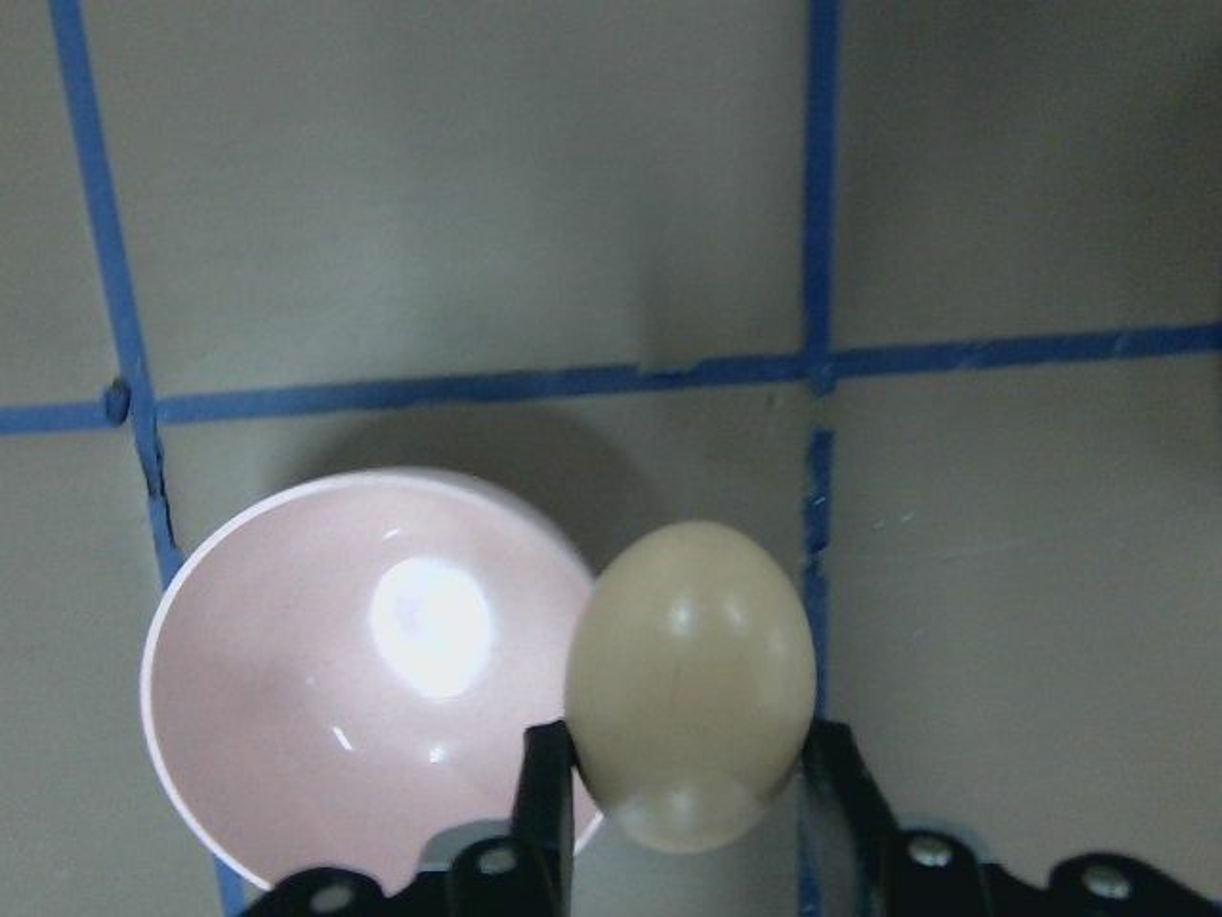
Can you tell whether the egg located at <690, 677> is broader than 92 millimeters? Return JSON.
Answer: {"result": false}
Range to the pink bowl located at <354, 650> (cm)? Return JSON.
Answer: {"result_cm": 32.2}
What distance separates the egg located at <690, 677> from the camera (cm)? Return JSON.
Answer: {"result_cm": 14.0}
